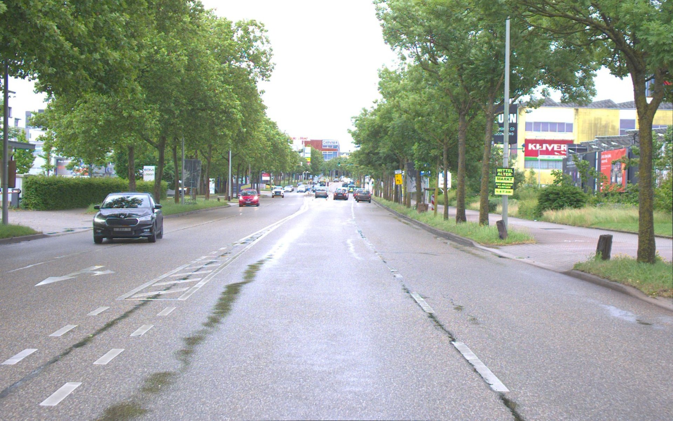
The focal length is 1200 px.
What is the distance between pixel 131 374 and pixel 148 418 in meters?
1.95

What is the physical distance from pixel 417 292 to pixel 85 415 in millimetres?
10446

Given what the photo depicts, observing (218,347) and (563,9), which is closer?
(218,347)

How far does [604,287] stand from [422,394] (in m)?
11.7

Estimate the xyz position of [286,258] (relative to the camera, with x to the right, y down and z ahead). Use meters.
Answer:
(-1.03, 1.11, 25.97)

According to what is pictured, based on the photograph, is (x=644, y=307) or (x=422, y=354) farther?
(x=644, y=307)

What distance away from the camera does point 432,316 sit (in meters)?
15.0

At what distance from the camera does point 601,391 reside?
9.44 meters

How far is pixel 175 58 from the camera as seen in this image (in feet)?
197

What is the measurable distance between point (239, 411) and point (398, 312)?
7.04m

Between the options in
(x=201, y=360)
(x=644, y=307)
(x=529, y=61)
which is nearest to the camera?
(x=201, y=360)

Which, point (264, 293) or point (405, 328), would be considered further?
point (264, 293)

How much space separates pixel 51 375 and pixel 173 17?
2599 centimetres

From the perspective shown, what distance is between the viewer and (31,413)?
26.8 feet

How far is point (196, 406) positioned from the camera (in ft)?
28.0

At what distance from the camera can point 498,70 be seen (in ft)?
136

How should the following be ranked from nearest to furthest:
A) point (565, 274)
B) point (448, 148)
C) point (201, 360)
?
point (201, 360) → point (565, 274) → point (448, 148)

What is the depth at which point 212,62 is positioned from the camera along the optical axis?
205 feet

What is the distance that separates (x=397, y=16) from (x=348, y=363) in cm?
3176

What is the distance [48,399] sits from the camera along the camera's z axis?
8675 mm

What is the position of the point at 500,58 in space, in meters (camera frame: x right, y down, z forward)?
(5.81, -5.15, 42.05)

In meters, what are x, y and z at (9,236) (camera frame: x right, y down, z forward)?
(-9.22, 0.84, 34.09)

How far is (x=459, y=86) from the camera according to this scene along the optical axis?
44.1 metres
